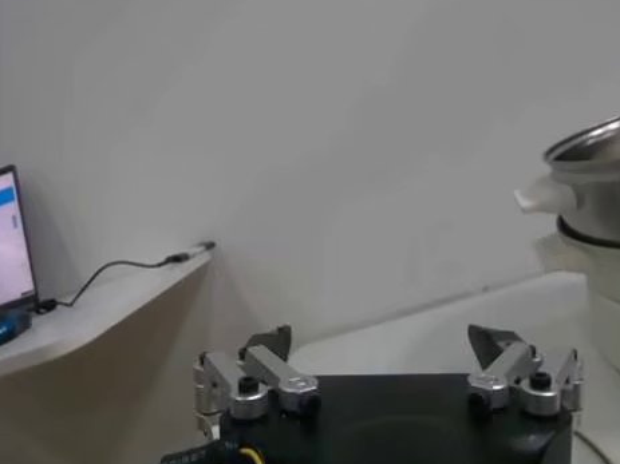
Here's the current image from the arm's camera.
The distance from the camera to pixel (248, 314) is 81 cm.
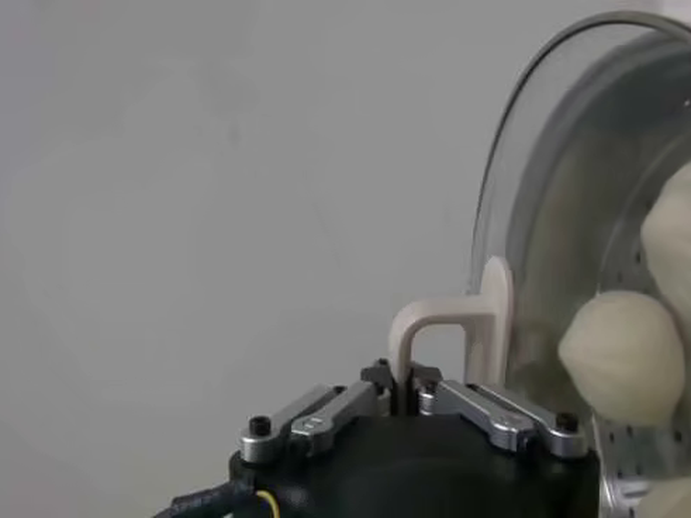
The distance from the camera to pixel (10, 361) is 53 cm.
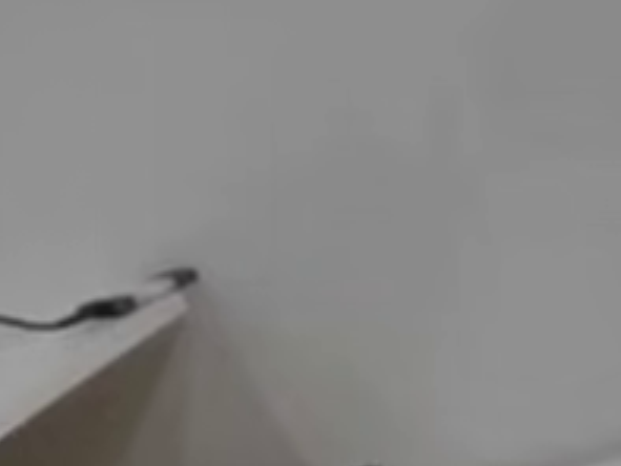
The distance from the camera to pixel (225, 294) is 80 cm.
